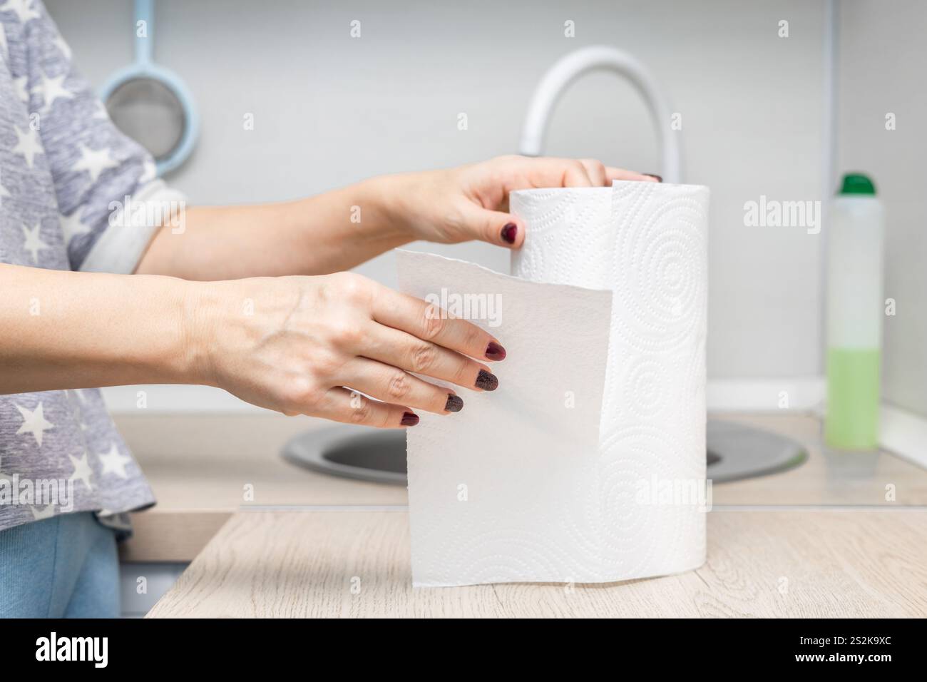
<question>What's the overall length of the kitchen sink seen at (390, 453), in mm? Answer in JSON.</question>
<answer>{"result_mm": 442}</answer>
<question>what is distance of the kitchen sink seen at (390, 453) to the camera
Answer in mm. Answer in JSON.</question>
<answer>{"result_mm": 1161}</answer>
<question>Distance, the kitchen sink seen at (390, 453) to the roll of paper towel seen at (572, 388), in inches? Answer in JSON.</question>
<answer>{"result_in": 19.5}</answer>
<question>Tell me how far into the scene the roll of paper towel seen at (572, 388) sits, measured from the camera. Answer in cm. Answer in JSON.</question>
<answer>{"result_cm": 68.8}</answer>
